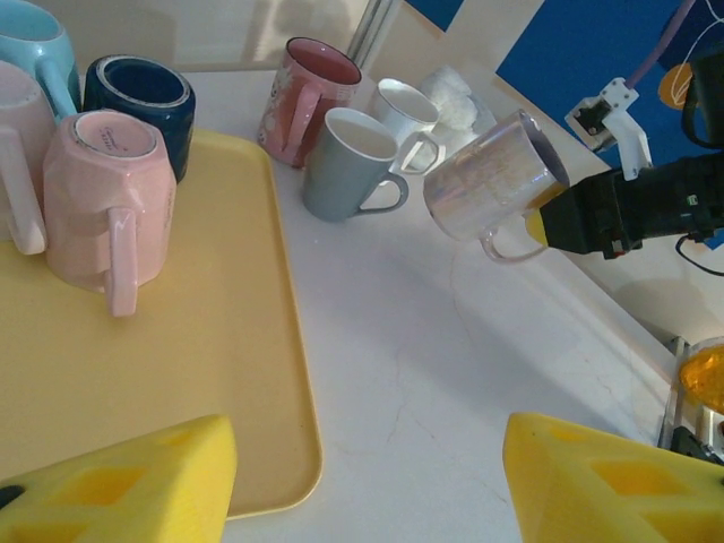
How far left or right should I steer the arm to line up with the pink mug at x=318, y=79?

left: 1.9 in

Say which of the blue mug at x=127, y=84 and the handle at x=121, y=277 is closer to the gripper's fingertips.

the handle

Does reaching the yellow tray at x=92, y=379 mean moving the hand left or right?

left

Report the pink mug at x=318, y=79's offset above or below the gripper's aim line in the end effector's frame.

up: 2.1 in

